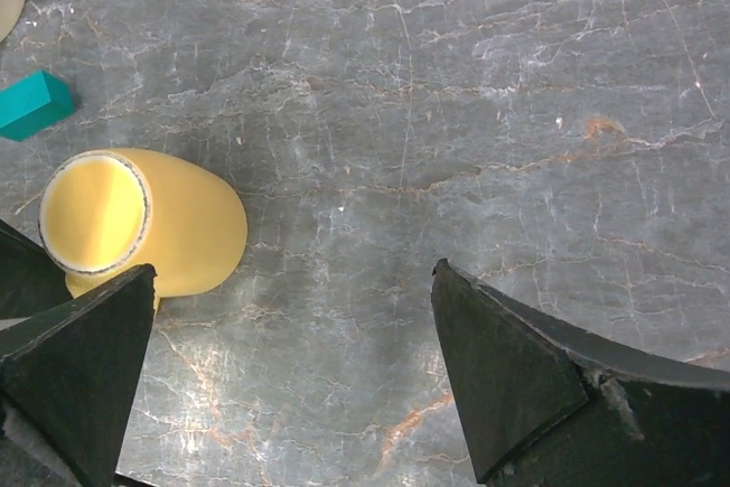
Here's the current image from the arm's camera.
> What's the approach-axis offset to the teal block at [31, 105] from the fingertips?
0.177 m
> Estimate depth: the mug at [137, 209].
0.208 m
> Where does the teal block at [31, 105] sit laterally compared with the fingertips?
0.174 m left
